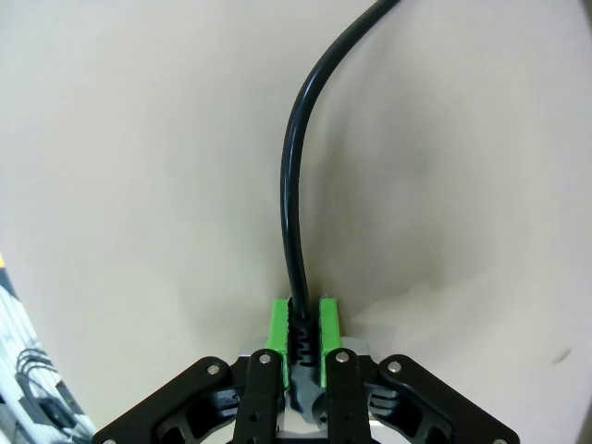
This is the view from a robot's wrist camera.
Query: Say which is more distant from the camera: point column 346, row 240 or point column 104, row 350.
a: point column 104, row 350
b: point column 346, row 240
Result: a
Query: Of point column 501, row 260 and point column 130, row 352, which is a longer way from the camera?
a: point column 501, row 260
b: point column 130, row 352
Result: b
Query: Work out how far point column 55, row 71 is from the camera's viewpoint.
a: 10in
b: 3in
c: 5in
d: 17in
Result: c
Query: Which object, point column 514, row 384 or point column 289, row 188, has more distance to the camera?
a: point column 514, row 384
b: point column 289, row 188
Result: a
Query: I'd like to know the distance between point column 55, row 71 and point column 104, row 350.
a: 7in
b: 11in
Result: a
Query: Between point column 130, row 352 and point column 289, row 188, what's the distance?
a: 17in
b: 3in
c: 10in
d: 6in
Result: d
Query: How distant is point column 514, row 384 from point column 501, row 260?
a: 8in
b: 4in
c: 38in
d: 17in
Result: b
